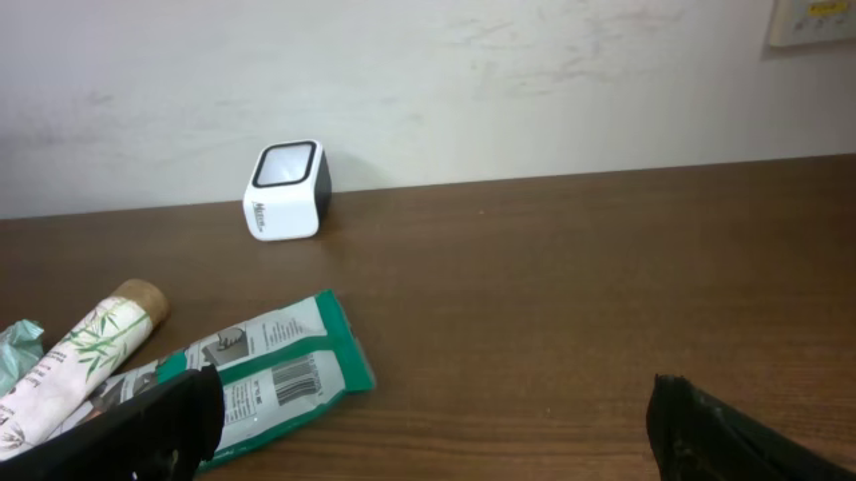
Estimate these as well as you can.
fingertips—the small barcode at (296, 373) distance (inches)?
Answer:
Roughly 9.8 in.
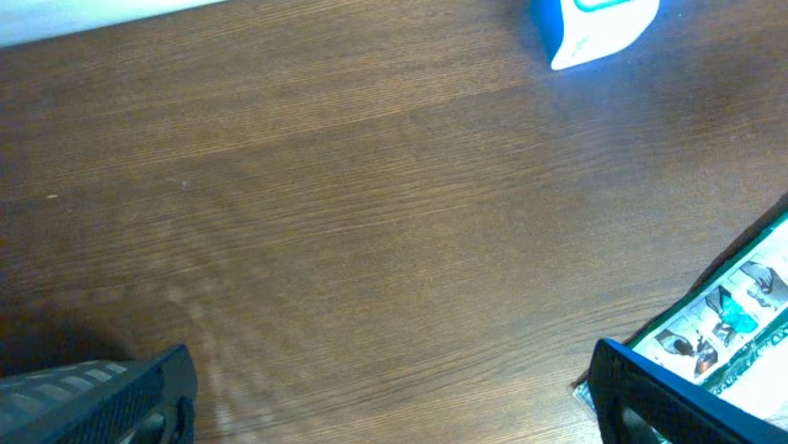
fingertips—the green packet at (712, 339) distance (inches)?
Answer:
Roughly 17.0 in.
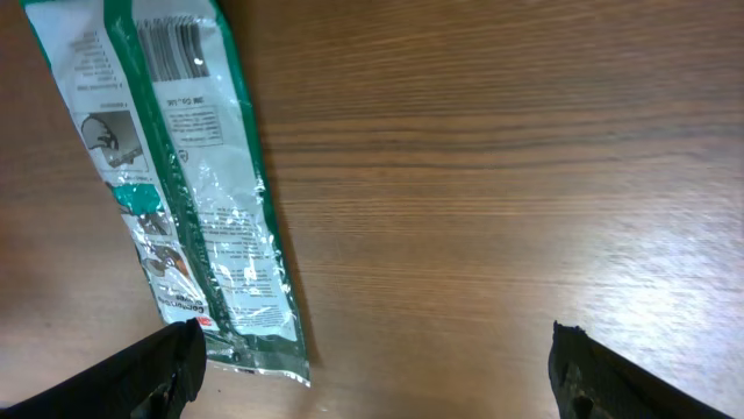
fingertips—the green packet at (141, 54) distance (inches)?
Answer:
Roughly 8.2 in.
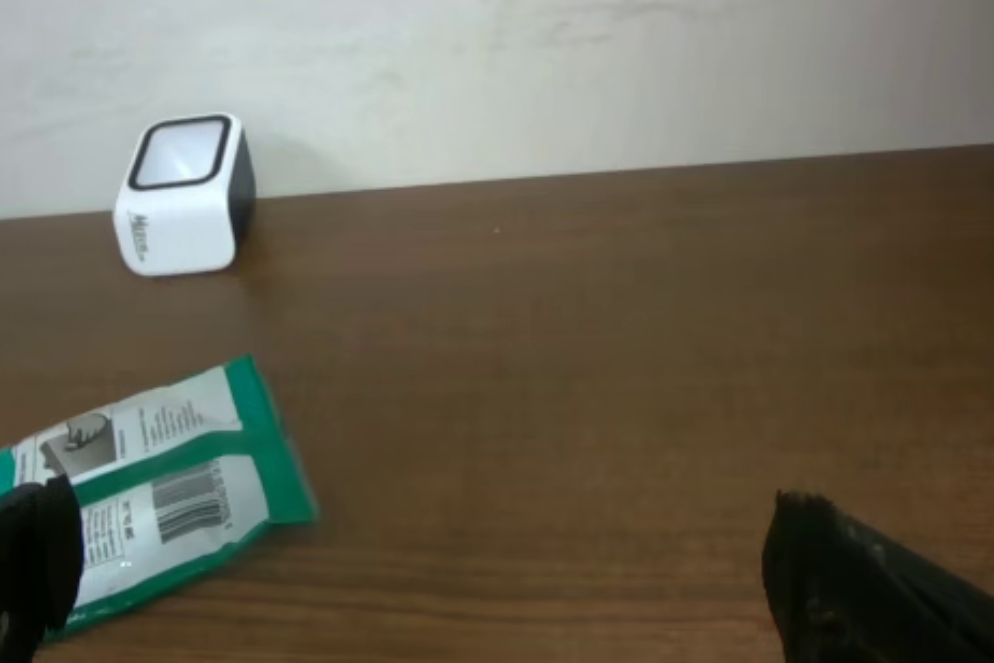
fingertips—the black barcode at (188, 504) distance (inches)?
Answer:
Roughly 9.6 in.
